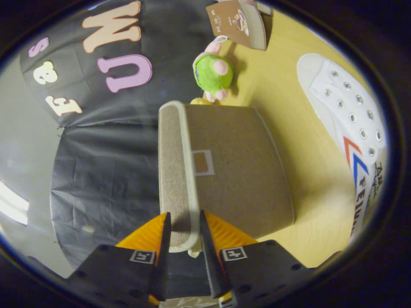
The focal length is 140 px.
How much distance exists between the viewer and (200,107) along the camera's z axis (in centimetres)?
24.2

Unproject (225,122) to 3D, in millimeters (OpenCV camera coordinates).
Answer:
(35, -61, 234)

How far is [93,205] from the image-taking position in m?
0.67

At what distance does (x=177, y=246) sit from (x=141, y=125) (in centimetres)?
105.0

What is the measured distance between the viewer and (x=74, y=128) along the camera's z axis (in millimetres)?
879

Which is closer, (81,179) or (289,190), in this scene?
(289,190)

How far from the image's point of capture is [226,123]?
0.23 metres

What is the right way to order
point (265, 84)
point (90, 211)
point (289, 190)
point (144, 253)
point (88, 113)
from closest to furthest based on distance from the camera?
1. point (144, 253)
2. point (289, 190)
3. point (265, 84)
4. point (90, 211)
5. point (88, 113)

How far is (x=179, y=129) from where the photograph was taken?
19.6 cm

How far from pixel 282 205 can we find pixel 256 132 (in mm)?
148

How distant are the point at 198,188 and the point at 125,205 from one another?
0.81m

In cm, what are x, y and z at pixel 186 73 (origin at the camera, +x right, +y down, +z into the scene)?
(-8.7, -52.0, 66.9)

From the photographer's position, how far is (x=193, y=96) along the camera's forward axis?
2.731 feet

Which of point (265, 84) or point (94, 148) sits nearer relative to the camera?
point (265, 84)

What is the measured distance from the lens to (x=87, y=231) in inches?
22.13

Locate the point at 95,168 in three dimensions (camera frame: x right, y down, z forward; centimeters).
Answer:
(-79.0, 11.5, 78.7)

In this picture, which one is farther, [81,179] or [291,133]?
[81,179]

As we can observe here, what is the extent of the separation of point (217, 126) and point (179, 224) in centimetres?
17.3

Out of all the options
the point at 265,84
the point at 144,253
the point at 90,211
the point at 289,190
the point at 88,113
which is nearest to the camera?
the point at 144,253

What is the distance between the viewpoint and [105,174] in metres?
0.78

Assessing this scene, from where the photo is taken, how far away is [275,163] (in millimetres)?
217

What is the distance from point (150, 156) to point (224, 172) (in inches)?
31.98

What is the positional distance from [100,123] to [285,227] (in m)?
1.34
